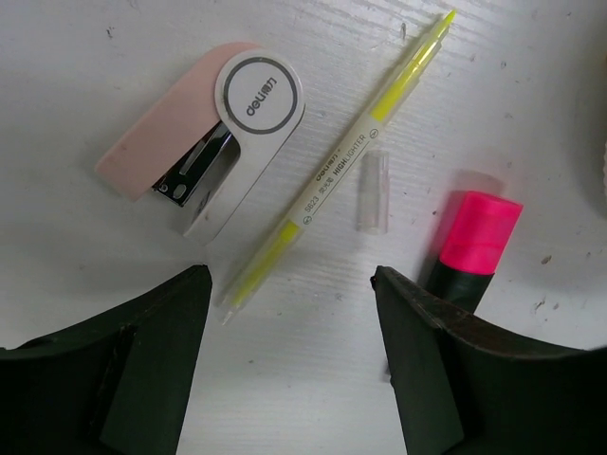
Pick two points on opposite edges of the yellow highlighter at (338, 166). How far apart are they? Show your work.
True size ~ 1.0 cm
Edge pixels: (327, 157), (347, 173)
Size in pixels = sqrt((347 - 327)**2 + (173 - 157)**2) = 26 px
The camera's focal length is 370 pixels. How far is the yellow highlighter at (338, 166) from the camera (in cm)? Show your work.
Depth = focal length * true size / size in pixels = 370 * 1.0 / 26 = 14.2 cm
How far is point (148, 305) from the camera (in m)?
0.100
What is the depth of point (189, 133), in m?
0.111
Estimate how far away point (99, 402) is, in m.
0.070
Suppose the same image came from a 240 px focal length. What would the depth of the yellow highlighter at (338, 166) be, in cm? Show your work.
Depth = focal length * true size / size in pixels = 240 * 1.0 / 26 = 9.2 cm
